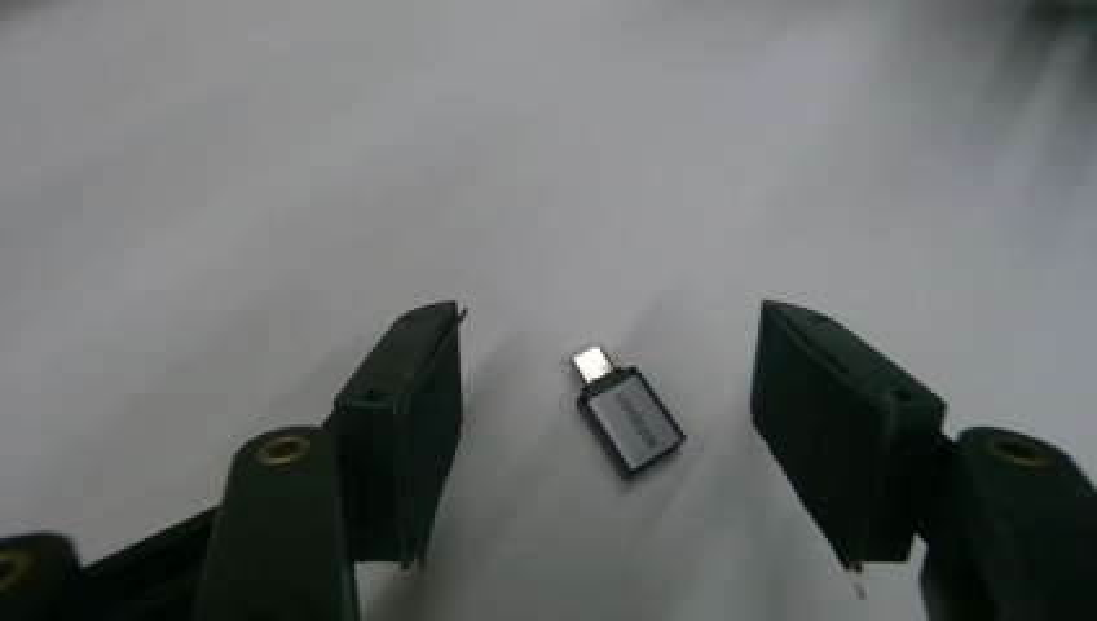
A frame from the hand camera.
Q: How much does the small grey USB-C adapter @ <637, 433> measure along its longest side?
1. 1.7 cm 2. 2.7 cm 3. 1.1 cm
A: 2.
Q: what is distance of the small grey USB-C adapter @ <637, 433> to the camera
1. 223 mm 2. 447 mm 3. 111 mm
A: 3.
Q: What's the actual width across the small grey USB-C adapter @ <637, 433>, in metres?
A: 0.014 m.
